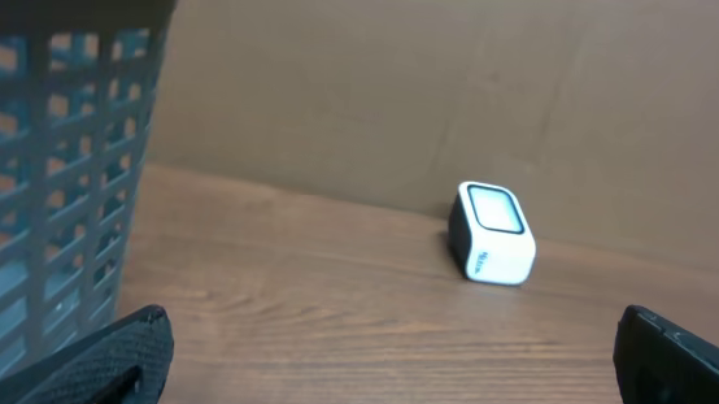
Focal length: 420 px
The gripper-frame move from the fingertips to the basket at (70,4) is 11.2 cm to the left, 6.3 cm up and 9.0 cm forward.
